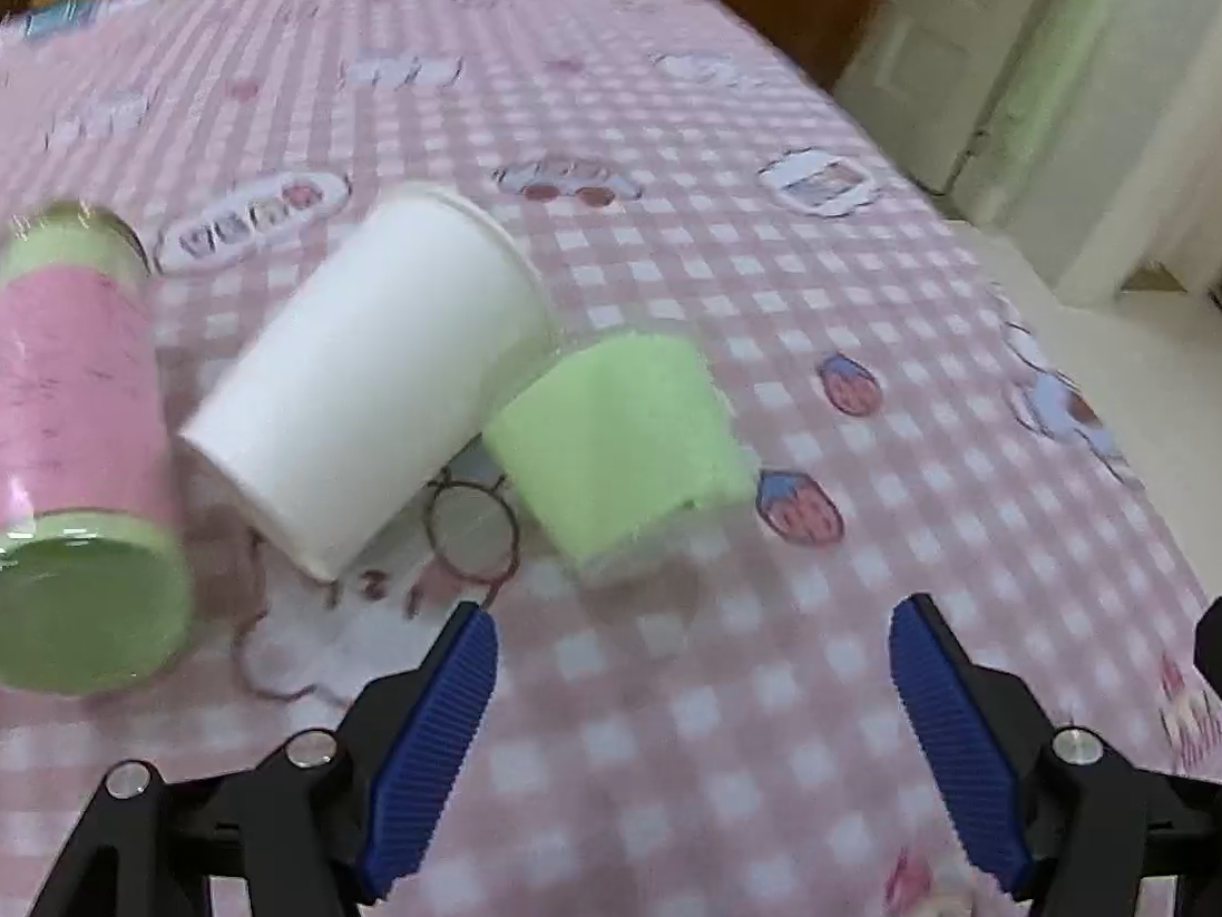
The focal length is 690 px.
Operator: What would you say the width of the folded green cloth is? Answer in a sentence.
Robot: The folded green cloth is roughly 57 mm across.
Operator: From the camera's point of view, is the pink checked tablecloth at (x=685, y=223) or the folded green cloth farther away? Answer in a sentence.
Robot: Of the pair the folded green cloth and the pink checked tablecloth, the one farther out is the pink checked tablecloth.
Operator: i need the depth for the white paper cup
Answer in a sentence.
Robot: From the lens, the white paper cup is about 142 mm away.
